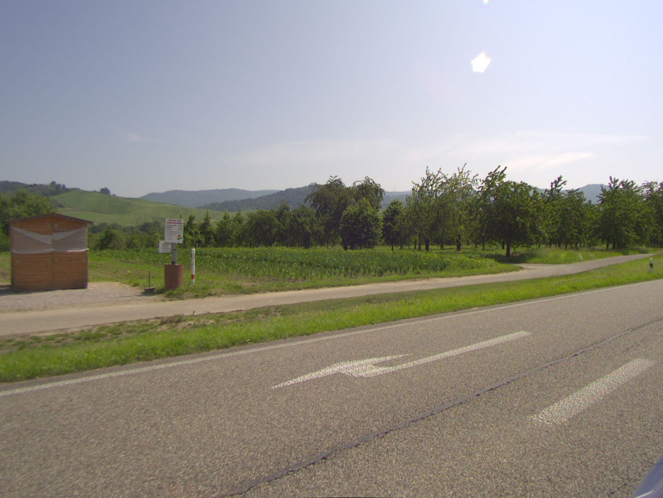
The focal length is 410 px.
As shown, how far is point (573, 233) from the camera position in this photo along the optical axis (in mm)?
50125

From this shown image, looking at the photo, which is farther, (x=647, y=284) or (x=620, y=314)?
(x=647, y=284)

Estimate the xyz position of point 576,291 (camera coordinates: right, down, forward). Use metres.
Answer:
(7.81, 1.29, 12.75)

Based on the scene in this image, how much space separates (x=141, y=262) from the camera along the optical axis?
2691 centimetres

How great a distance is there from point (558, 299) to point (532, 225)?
98.5ft

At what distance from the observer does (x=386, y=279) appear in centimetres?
1911

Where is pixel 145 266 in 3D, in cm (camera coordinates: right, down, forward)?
(-1046, 96, 2371)

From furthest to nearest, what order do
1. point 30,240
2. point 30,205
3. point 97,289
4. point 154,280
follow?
point 30,205
point 154,280
point 97,289
point 30,240

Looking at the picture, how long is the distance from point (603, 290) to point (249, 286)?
12.1 m

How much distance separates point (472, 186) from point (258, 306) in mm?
41718

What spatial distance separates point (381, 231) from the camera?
55346 mm

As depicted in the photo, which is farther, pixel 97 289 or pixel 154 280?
pixel 154 280

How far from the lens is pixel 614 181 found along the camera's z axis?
1883 inches

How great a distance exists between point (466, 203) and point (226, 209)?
162 feet

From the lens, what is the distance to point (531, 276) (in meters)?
22.8

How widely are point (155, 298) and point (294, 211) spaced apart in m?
40.5

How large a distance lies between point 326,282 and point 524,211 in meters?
25.3

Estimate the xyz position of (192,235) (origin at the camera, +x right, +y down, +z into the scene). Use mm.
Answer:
(-23334, -2110, 70526)

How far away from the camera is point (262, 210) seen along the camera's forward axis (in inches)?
2380

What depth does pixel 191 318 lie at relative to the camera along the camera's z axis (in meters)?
9.63

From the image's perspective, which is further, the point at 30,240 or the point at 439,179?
the point at 439,179

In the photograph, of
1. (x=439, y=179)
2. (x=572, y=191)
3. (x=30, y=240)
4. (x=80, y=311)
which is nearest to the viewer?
(x=80, y=311)

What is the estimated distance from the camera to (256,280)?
16952 millimetres
